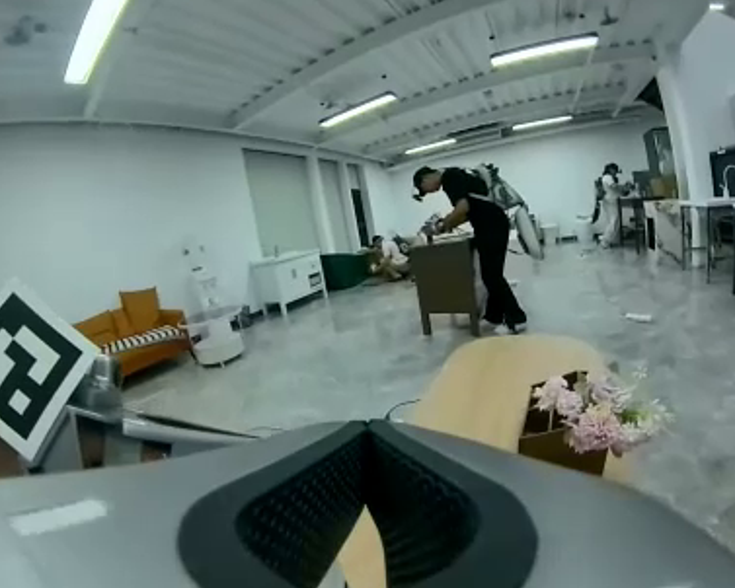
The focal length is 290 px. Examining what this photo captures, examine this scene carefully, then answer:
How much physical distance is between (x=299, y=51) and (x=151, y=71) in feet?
4.739

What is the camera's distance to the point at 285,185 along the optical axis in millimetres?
4572

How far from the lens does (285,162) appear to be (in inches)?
179.67

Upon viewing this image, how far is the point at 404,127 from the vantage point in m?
4.768

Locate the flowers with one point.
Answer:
(601,411)

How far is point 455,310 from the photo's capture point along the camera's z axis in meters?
2.184

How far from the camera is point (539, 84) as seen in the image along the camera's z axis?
138.39 inches

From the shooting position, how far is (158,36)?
5.111 ft

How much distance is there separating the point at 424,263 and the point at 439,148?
4.003 m

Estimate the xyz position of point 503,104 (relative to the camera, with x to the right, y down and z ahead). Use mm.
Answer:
(2363, -3261, 4236)

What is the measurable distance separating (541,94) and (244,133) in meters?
4.730

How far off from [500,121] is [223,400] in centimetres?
572.8

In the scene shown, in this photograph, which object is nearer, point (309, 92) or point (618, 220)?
point (309, 92)

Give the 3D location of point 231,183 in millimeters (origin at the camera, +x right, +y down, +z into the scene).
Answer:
(-1882, -1503, 3674)

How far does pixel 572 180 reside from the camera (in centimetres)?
450.6

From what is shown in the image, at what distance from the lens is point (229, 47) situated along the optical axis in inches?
79.09

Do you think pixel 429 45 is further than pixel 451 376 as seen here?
Yes

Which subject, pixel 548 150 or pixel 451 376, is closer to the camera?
pixel 451 376
